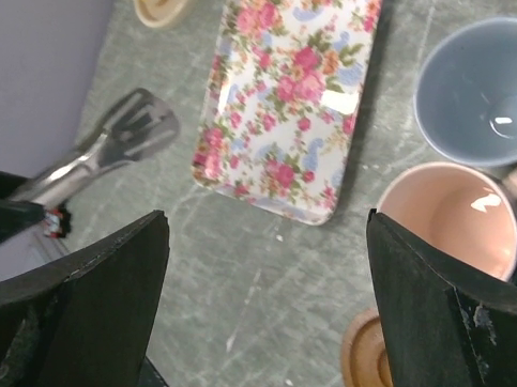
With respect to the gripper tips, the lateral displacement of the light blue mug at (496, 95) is 15.2 cm to the right.
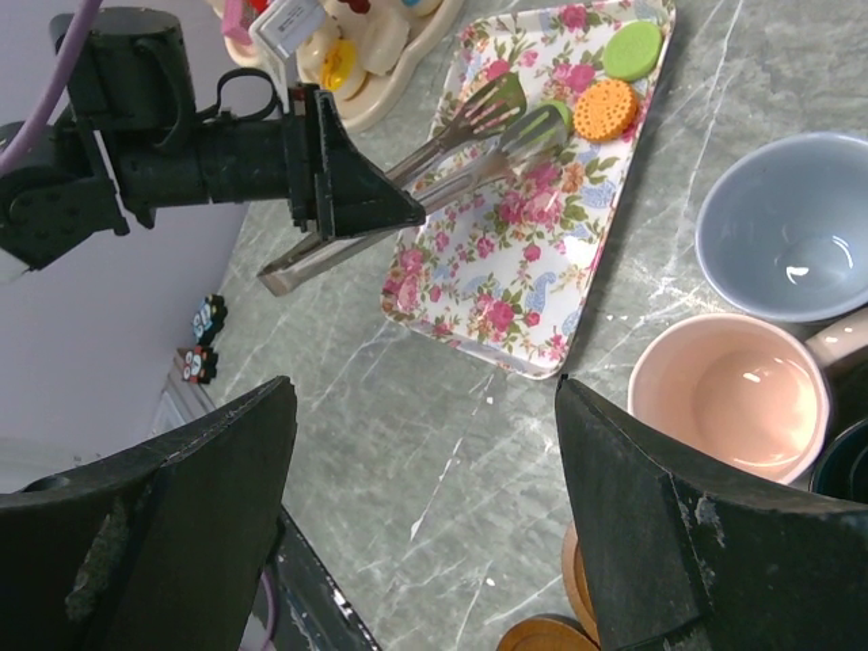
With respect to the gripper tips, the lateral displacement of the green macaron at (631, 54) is 14.2 cm to the right.
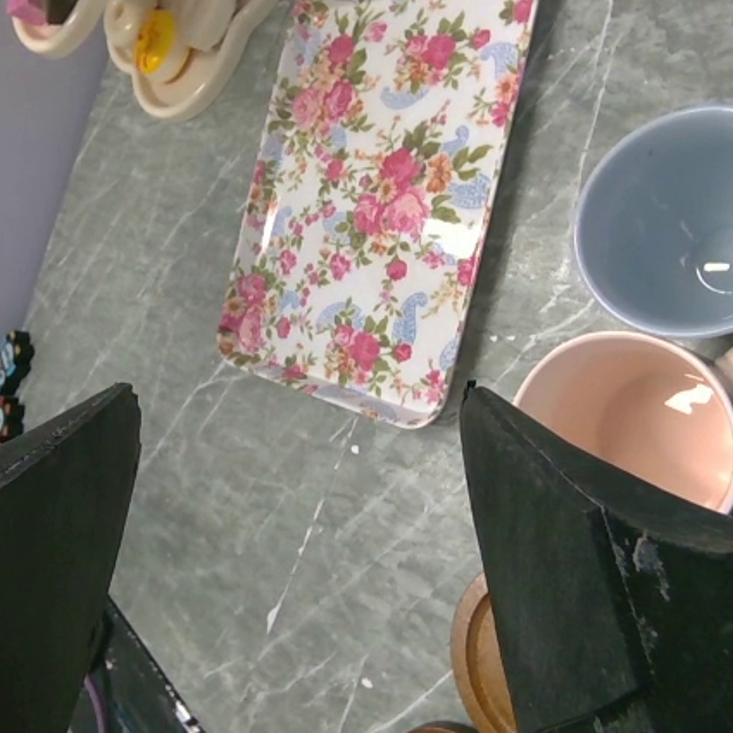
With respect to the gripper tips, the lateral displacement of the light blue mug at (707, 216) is 17.0 cm to the right.
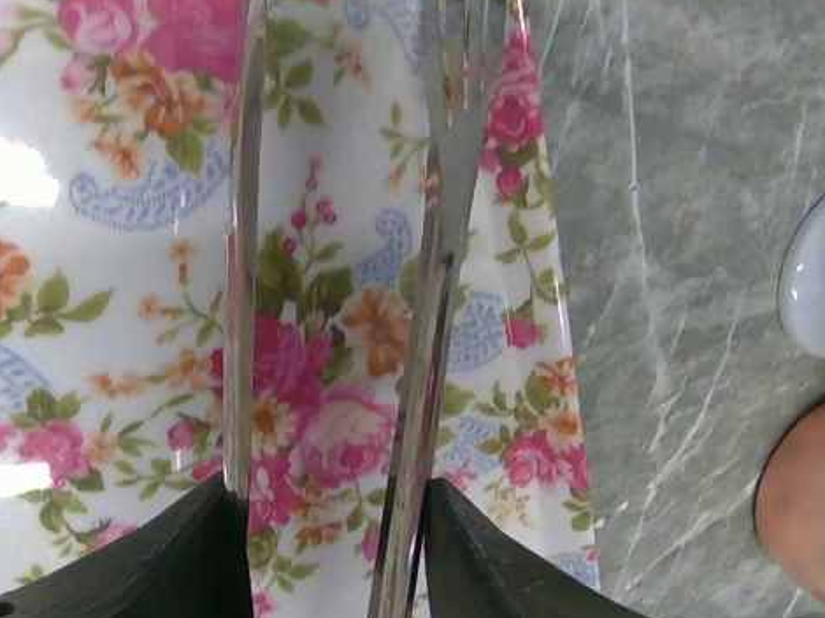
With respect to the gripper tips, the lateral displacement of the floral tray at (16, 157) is 7.0 cm to the left.
